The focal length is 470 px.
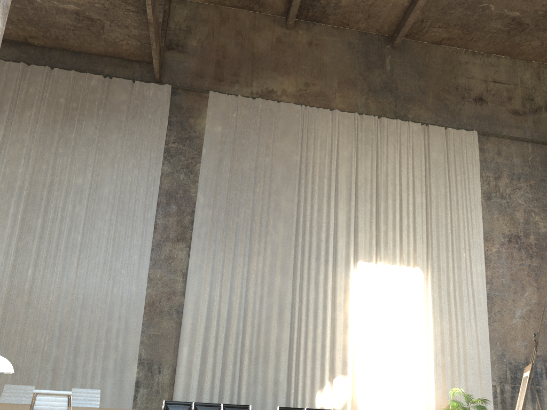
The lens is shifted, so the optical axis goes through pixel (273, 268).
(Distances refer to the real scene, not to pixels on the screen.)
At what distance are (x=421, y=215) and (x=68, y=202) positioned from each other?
8.94 metres

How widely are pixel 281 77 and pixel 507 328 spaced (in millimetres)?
9091

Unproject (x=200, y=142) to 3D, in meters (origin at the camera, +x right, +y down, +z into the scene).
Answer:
(-1.90, -3.27, 12.15)

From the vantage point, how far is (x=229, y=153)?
39.3 ft

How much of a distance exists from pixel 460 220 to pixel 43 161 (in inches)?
421

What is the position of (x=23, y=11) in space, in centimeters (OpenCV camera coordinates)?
(-583, -599, 1093)

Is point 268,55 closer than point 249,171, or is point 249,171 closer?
point 249,171

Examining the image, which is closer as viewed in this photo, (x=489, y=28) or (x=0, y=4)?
(x=0, y=4)

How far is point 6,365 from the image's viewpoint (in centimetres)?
274

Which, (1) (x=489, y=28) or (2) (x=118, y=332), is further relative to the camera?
(1) (x=489, y=28)

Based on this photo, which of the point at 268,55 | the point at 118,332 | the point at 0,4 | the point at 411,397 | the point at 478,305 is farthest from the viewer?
the point at 268,55

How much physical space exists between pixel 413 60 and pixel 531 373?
1222 centimetres

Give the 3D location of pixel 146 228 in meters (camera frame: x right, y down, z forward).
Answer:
(-3.04, -0.95, 11.23)

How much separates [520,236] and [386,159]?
14.3 feet

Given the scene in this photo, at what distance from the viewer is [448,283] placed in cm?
1219

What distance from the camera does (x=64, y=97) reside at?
38.2 ft

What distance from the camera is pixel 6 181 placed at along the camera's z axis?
1092 centimetres

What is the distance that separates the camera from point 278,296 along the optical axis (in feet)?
37.3

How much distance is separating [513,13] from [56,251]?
13524 mm

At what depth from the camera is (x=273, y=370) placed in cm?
1094

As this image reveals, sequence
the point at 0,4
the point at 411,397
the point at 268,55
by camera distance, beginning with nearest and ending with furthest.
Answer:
the point at 0,4, the point at 411,397, the point at 268,55

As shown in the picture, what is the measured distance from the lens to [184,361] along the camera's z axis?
34.9 ft

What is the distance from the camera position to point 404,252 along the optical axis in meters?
12.2
